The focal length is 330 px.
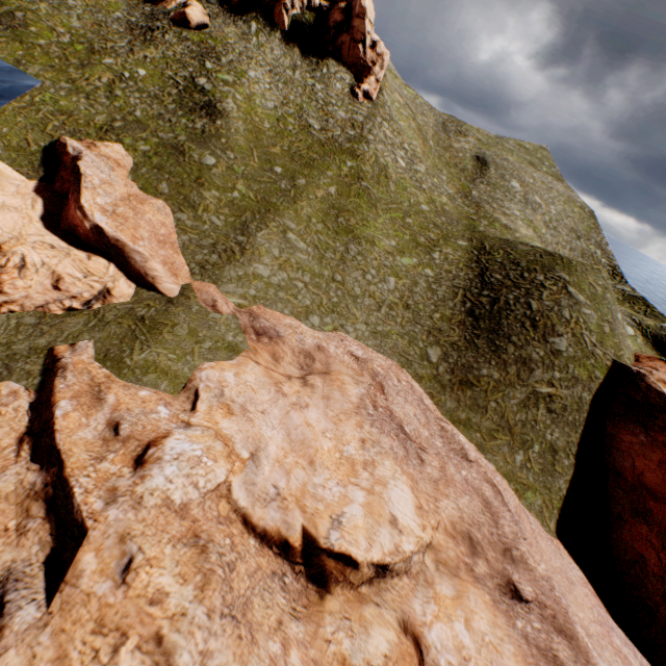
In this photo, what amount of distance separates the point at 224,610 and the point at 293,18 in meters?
60.3

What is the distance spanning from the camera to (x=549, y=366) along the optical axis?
89.7ft

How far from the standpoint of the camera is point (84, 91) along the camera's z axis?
1253 inches

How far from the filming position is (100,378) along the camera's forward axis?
1770 centimetres

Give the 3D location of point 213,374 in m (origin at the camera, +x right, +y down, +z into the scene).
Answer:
(-7.12, 2.46, 19.91)

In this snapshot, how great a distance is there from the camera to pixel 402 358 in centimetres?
2656

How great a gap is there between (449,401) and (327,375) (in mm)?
10116

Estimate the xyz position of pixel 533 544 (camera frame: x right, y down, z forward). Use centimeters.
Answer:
(1224, 1294, 2034)

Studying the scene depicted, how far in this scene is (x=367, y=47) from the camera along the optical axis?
45.9m

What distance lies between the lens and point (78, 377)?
17375 millimetres

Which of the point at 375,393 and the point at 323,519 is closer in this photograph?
the point at 323,519

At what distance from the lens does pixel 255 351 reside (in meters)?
22.2

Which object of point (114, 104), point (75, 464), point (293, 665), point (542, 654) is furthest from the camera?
point (114, 104)

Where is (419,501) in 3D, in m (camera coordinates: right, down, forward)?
(4.77, 9.23, 18.30)

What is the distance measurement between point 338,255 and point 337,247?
3.25ft

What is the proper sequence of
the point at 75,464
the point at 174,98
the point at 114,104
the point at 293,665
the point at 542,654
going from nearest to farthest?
the point at 293,665 < the point at 75,464 < the point at 542,654 < the point at 114,104 < the point at 174,98

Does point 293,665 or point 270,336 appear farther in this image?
point 270,336

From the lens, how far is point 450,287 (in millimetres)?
31375

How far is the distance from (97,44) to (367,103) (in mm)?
31391

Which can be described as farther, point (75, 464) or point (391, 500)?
point (391, 500)

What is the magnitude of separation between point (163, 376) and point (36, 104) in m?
29.4

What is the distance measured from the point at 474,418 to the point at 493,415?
1.67m

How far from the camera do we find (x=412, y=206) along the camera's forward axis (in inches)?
1535
